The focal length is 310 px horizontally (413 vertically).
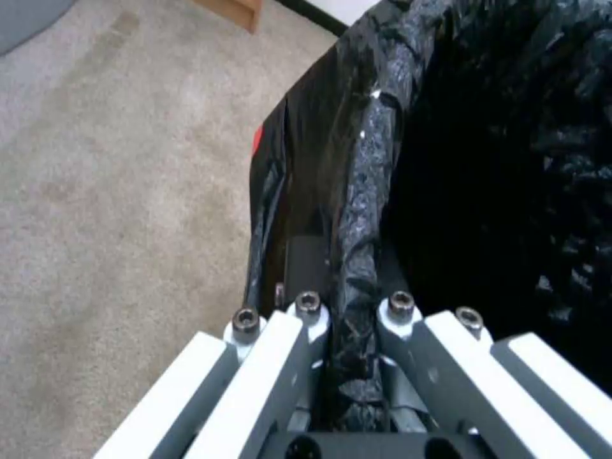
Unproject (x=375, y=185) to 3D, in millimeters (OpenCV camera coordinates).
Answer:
(22, -11, 101)

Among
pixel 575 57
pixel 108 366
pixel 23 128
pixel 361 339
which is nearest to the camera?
pixel 361 339

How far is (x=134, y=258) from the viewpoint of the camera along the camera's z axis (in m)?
0.452

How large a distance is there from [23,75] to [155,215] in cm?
31.0

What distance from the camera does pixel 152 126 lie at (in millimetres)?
603

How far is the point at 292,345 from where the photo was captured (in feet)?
0.258

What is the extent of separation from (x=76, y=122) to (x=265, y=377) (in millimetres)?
627

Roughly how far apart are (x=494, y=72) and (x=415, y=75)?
0.246ft

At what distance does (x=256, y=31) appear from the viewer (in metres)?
1.014

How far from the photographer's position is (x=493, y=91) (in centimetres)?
16.4

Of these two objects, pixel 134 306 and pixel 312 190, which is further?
pixel 134 306

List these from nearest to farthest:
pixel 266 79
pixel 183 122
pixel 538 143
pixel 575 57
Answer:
1. pixel 575 57
2. pixel 538 143
3. pixel 183 122
4. pixel 266 79

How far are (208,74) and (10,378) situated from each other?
2.003 ft

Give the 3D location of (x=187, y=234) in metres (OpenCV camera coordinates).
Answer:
(-0.198, 0.008, 0.511)

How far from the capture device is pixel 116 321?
0.399m

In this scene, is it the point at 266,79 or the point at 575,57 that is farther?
the point at 266,79

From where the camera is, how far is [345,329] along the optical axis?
3.51 inches

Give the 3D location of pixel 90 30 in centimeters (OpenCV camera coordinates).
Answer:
(-47.6, -32.5, 67.3)

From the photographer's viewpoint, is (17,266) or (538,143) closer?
(538,143)

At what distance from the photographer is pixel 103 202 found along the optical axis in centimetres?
47.8

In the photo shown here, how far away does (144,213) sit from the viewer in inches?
19.60

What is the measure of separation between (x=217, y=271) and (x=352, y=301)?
43.8cm

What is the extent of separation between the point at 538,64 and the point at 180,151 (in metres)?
0.575
